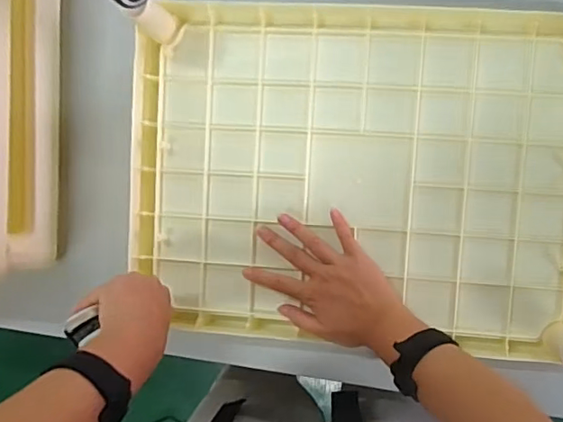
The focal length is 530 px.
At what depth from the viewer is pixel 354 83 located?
1.826 ft

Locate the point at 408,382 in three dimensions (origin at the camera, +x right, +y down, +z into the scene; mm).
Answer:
(111, 151, 442)

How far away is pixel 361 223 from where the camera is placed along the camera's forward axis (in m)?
0.550

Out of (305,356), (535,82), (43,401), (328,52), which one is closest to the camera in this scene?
(43,401)

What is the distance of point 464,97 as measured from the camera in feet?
1.724

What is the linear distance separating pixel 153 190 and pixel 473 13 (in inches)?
14.99

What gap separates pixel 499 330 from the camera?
50.6 centimetres

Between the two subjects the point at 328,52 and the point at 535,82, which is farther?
the point at 328,52

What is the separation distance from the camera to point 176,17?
0.608 m

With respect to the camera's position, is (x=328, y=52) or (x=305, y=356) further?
(x=305, y=356)

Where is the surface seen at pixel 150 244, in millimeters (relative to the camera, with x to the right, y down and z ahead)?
(-137, 39, 613)

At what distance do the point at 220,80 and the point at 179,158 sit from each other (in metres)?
0.093

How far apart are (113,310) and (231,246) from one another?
139 mm

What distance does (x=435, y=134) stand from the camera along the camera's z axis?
0.530 metres

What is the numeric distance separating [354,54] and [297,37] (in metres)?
0.062

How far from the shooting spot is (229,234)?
0.593 metres

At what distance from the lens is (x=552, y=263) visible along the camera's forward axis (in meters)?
0.496

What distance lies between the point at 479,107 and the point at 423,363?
265 millimetres

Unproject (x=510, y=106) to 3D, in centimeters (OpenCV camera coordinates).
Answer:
(22.8, -10.5, 51.2)

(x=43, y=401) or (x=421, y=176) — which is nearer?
(x=43, y=401)

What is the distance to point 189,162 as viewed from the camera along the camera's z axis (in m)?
0.606

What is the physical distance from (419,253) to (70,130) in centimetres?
42.4

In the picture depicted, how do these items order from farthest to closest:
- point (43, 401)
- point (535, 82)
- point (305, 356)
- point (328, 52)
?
point (305, 356), point (328, 52), point (535, 82), point (43, 401)
